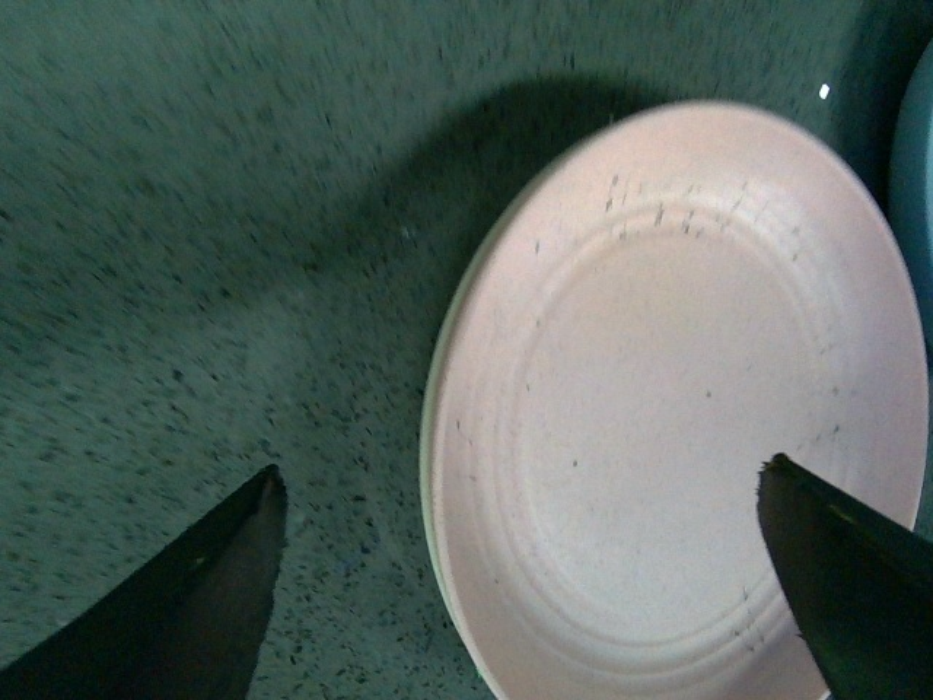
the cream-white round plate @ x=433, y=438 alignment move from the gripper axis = Left: 0.017 metres; down: 0.026 metres.
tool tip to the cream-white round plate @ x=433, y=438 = 0.055 metres.
